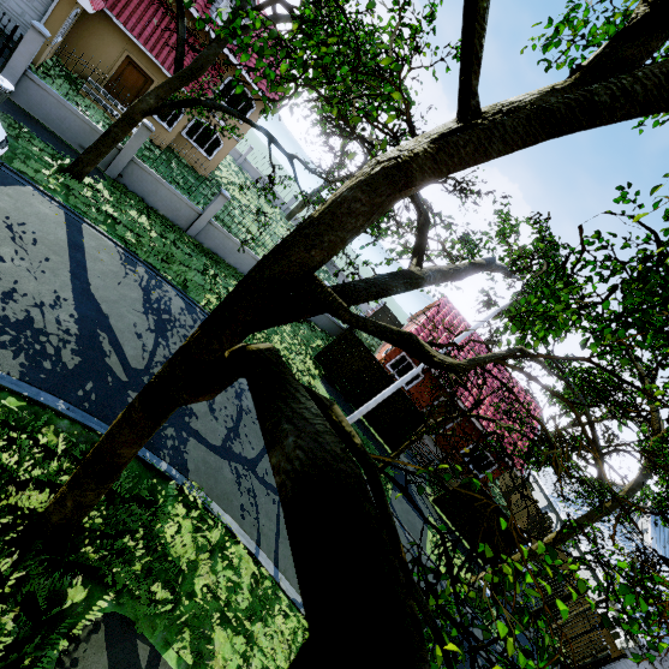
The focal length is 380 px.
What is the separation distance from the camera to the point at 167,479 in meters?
7.69

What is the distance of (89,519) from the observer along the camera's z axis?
5891 mm

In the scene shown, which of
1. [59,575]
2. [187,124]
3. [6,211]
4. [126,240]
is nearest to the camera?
[59,575]

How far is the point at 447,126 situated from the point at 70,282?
377 inches

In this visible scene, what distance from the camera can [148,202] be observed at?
15.9 meters

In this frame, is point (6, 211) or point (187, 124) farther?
point (187, 124)

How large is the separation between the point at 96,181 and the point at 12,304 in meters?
8.09

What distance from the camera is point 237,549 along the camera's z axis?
7881 mm

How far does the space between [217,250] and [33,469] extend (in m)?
13.9

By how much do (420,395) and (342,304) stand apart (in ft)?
70.9

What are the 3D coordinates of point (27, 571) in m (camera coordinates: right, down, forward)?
(-4.12, 3.18, 4.92)

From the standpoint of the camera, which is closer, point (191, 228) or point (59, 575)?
point (59, 575)

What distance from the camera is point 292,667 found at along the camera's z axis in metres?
0.54

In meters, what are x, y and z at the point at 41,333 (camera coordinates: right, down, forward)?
(-5.93, -0.01, 7.56)

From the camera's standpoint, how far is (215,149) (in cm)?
2470

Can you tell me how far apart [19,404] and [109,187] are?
420 inches

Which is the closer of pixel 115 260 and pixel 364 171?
pixel 364 171

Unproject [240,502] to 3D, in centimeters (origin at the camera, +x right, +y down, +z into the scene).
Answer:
(-220, 396, 885)

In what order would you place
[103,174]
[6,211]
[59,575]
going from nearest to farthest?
[59,575] < [6,211] < [103,174]

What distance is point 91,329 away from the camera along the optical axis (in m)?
8.72

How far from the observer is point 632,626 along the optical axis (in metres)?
4.35

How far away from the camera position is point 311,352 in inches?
779

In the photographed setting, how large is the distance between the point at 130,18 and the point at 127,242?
532 inches
